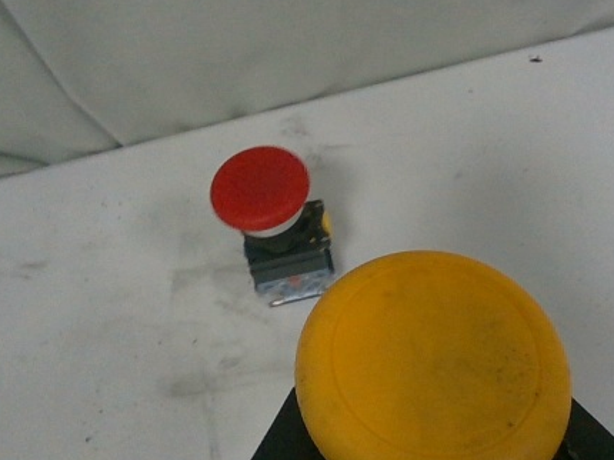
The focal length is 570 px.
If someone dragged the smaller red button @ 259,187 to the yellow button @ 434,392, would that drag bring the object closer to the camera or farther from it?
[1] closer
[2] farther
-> [1] closer
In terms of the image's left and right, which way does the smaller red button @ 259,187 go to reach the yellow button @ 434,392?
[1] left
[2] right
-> [2] right
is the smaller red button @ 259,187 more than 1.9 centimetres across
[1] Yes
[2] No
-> [1] Yes
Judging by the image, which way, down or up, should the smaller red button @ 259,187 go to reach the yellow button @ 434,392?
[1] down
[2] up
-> [1] down
